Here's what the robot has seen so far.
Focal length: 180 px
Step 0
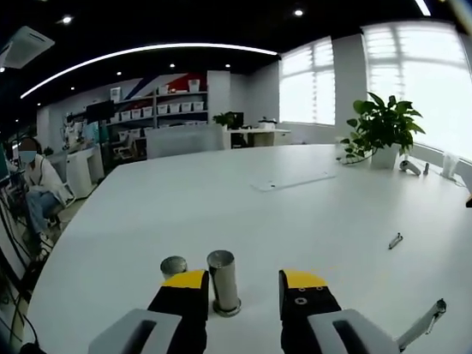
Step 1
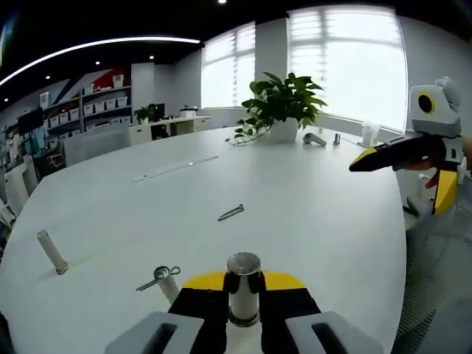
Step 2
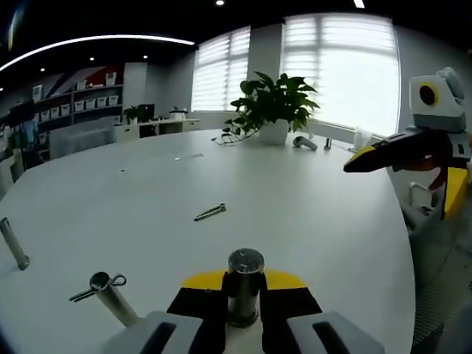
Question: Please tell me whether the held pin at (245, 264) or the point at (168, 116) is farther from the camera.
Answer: the point at (168, 116)

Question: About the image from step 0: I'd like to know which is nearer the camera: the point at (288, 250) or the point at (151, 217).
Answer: the point at (288, 250)

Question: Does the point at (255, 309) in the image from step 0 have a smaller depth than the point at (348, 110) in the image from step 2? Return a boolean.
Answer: true

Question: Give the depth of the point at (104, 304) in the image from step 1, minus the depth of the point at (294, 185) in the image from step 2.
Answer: -0.25 meters

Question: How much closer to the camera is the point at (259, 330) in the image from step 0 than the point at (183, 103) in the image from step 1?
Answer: 4.71 meters

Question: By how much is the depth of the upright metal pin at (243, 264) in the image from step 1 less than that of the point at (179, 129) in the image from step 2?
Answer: 3.12 meters

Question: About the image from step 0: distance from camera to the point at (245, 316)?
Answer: 0.12 meters

